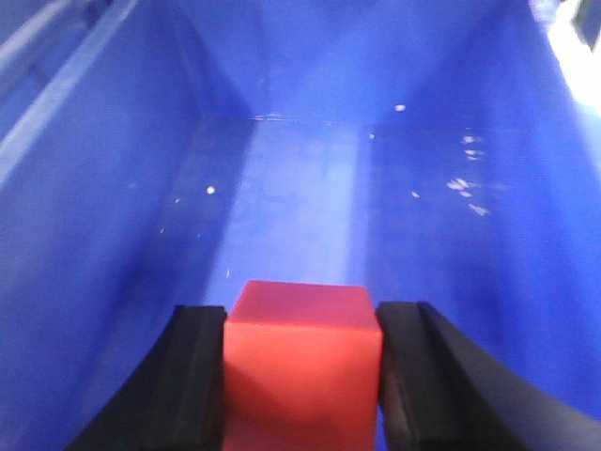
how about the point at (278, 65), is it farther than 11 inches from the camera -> Yes
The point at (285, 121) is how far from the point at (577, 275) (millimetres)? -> ~352 millimetres
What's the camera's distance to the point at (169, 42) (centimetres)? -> That's 45.5 centimetres.
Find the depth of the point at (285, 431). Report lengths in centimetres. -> Depth: 10.0 centimetres.
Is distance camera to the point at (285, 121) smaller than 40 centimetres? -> No
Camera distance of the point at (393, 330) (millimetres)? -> Roughly 100 millimetres from the viewpoint.
